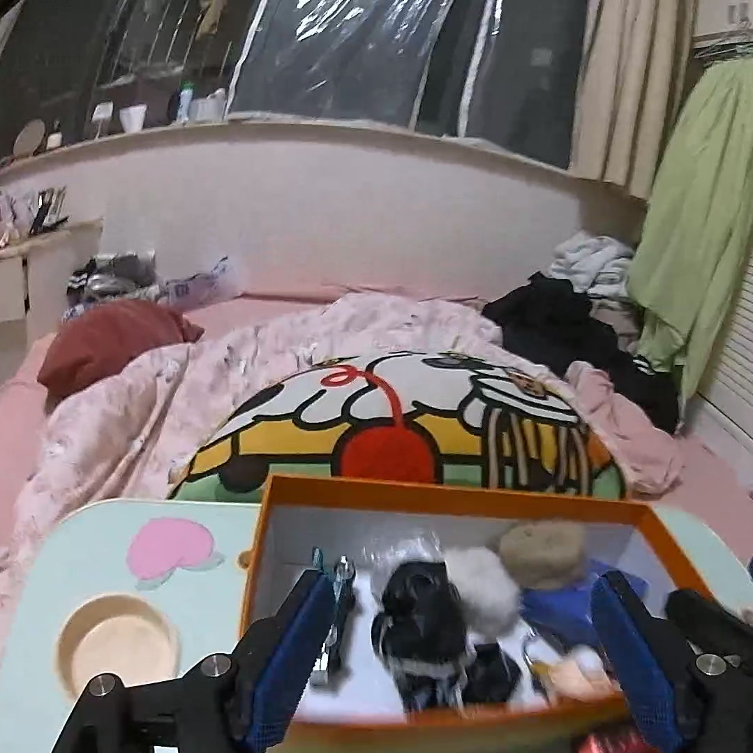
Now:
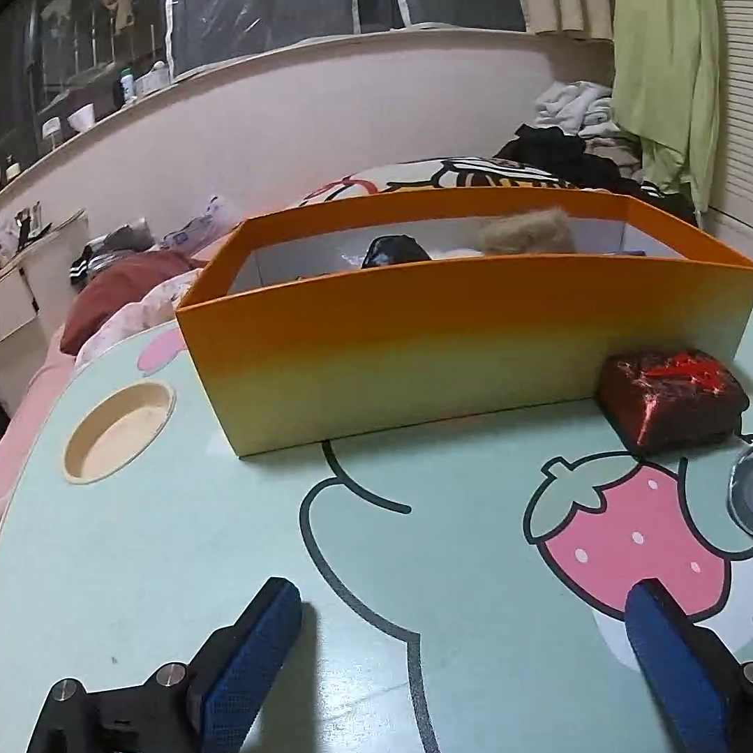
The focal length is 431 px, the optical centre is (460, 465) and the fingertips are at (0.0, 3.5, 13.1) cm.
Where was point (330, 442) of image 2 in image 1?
out of view
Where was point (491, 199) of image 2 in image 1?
[523, 503]
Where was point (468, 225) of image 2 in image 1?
[494, 527]
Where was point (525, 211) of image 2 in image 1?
[550, 517]
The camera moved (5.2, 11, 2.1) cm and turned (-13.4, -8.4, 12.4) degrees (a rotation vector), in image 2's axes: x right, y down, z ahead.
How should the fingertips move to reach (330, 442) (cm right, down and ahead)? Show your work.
Same point in image 1: out of view, so can't triangulate
Estimated depth ≈ 16.3 cm
Right of the camera ≈ -5.1 cm
Down from the camera ≈ -0.9 cm
From the fingertips = (right, down, depth) − fingertips = (-5.1, -0.9, 16.3) − (0.0, 3.5, 13.1) = (-5.1, -4.4, 3.2) cm
Would closing now pinch that exact spot? no
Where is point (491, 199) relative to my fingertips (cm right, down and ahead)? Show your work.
Same point in image 1: (523, 503)
Lens distortion: too large to triangulate
Estimated depth ≈ 21.9 cm
Right of the camera ≈ 1.8 cm
Down from the camera ≈ -15.7 cm
From the fingertips = (right, down, depth) − fingertips = (1.8, -15.7, 21.9) − (0.0, 3.5, 13.1) = (1.8, -19.2, 8.8) cm
Would closing now pinch that exact spot? no
